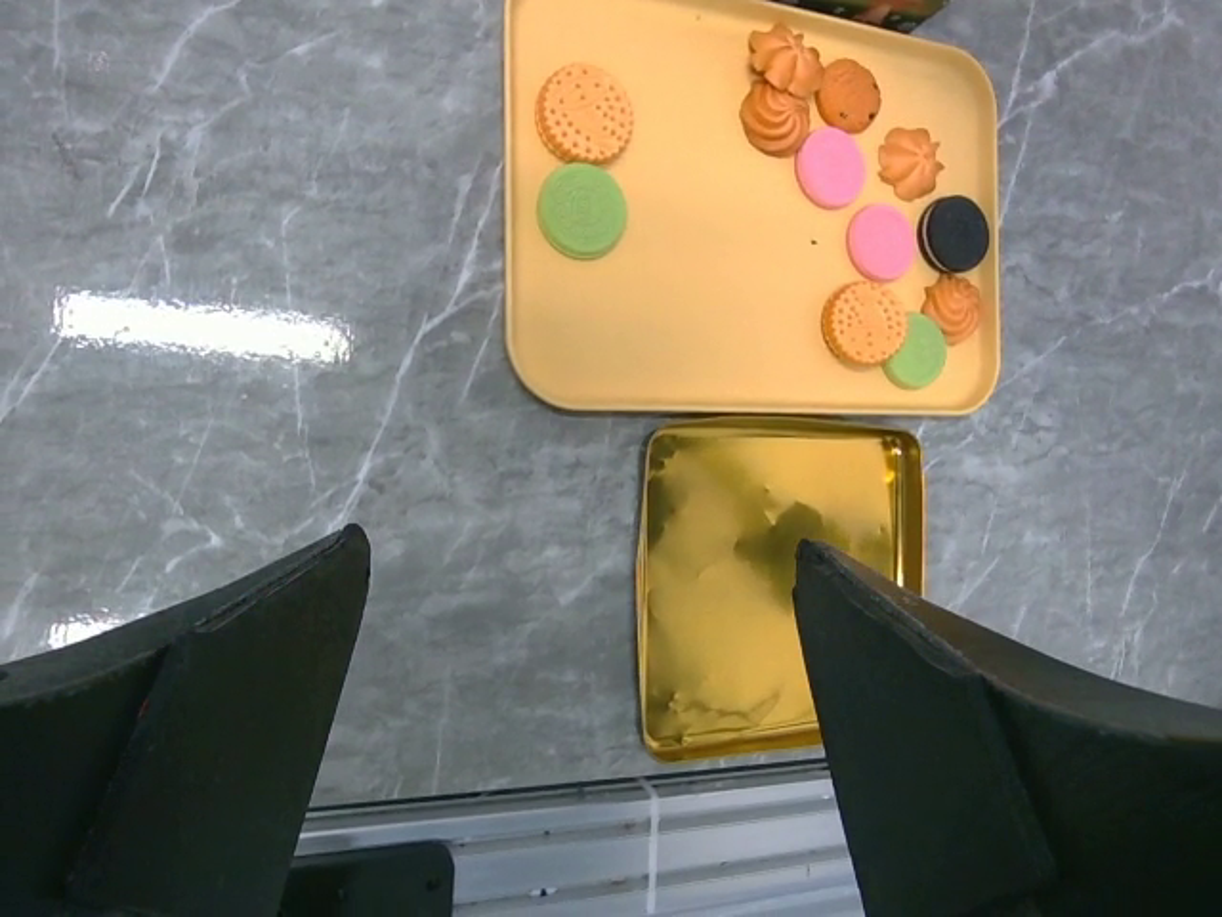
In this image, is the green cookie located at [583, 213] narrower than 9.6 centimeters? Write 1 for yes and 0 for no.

1

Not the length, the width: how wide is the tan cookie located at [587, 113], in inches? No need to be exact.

2 inches

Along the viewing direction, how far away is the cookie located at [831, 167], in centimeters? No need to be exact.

42 centimeters.

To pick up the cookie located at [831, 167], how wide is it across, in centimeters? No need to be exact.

About 4 centimeters across.

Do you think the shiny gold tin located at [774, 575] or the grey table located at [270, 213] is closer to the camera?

the grey table

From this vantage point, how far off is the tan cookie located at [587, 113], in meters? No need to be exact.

Somewhere near 0.36 meters.

